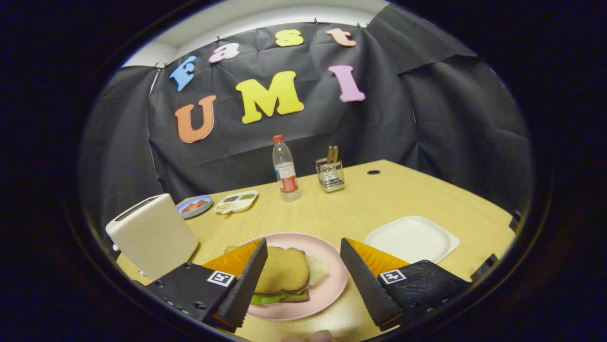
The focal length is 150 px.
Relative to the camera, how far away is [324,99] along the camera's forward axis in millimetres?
785

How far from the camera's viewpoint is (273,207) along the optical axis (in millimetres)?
474

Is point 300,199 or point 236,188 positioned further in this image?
point 236,188

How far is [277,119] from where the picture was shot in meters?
0.800

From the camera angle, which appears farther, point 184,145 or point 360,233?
point 184,145

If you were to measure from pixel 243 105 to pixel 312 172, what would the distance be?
2.018 ft

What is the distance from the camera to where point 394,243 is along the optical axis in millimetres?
202

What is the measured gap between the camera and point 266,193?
617 mm

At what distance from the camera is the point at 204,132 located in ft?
2.411

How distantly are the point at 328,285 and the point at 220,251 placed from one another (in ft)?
0.851

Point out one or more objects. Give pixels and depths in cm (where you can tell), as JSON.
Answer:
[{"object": "pink plate", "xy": [326, 285], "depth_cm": 14.6}, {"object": "water bottle", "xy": [286, 169]}, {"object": "small divided dish", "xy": [236, 202], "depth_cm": 52.7}, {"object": "white square tray", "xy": [409, 239], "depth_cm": 19.9}, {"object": "brown bread slice", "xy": [283, 271], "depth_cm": 15.4}, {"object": "white toaster", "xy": [151, 235]}]

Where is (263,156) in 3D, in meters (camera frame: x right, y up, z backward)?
(-0.251, 0.112, -0.833)

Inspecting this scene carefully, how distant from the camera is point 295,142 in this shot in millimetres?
838

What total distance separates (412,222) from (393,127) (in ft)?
2.659

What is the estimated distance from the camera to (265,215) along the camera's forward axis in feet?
1.402

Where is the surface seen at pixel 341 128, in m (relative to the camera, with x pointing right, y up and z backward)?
(0.196, 0.296, -0.843)

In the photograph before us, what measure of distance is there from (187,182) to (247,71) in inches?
35.24
